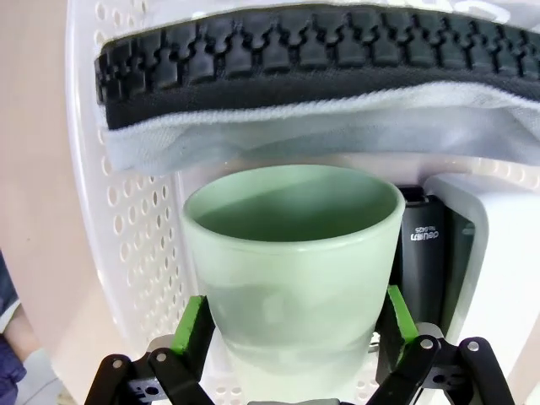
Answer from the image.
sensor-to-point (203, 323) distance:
12.1 cm
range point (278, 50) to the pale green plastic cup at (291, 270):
5.6 cm
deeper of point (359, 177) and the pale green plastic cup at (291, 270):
point (359, 177)
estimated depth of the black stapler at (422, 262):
14.8 cm
